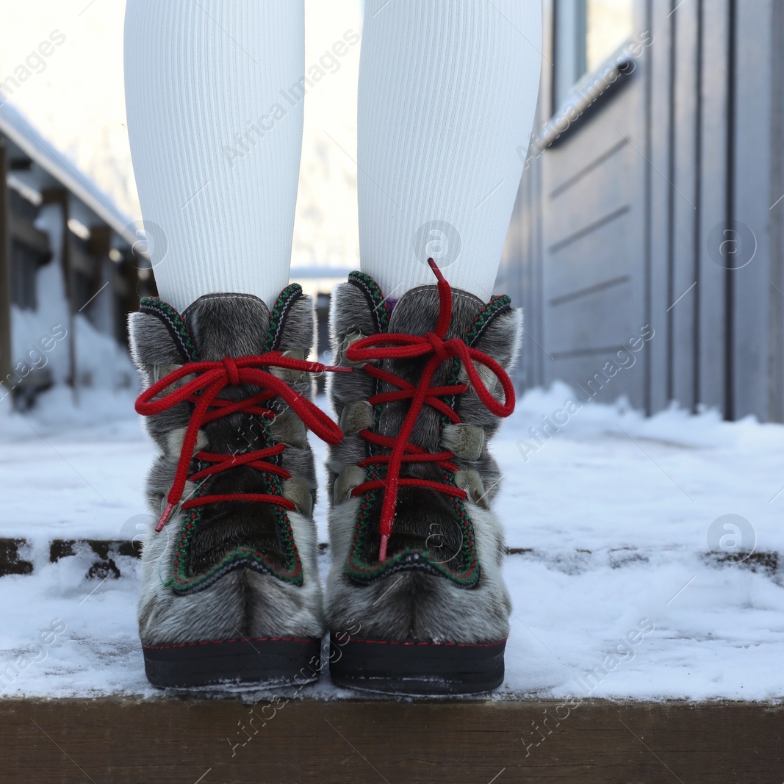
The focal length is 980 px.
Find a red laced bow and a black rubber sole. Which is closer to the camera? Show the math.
Red laced bow: at (419, 400), depth ≈ 59.4 cm
Black rubber sole: at (234, 663), depth ≈ 53.2 cm
Depths: 53.2 < 59.4
Closer: black rubber sole
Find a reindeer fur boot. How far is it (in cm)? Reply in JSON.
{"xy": [418, 490], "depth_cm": 59.2}
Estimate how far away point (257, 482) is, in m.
0.59
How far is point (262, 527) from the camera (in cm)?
58.1
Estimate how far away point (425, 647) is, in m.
0.53
